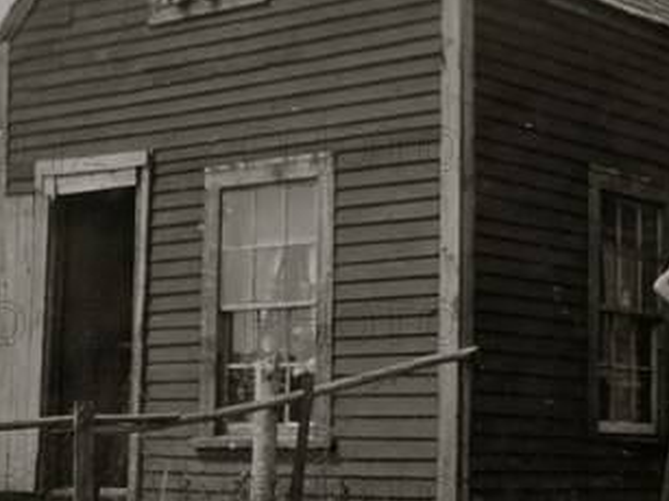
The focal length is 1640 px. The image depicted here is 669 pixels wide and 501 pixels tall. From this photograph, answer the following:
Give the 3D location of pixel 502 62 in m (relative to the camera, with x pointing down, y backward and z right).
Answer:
(-1.36, -11.73, 1.20)

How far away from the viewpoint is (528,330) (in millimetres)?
11763

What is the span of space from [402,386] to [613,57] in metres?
3.34

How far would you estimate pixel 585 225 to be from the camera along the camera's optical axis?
12.4 metres

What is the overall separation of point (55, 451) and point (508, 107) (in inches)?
193

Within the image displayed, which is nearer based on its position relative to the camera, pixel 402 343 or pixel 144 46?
pixel 402 343

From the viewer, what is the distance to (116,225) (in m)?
14.3

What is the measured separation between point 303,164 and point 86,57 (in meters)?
2.74

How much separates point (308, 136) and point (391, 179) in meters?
0.89

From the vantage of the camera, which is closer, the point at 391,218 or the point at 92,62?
the point at 391,218

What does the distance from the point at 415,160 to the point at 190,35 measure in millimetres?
2586

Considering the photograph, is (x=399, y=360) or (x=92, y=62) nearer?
(x=399, y=360)

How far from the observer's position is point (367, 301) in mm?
11684

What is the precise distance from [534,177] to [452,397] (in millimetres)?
1857

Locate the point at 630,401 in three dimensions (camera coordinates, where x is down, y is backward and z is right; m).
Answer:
(1.21, -12.94, 2.36)

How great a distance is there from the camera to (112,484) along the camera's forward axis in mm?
14196

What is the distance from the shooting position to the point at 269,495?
9.76 metres

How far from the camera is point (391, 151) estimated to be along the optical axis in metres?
11.7

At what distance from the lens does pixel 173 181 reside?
516 inches

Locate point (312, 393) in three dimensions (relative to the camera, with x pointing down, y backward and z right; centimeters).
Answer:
(84, -967, -13)

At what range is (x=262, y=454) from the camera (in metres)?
9.94
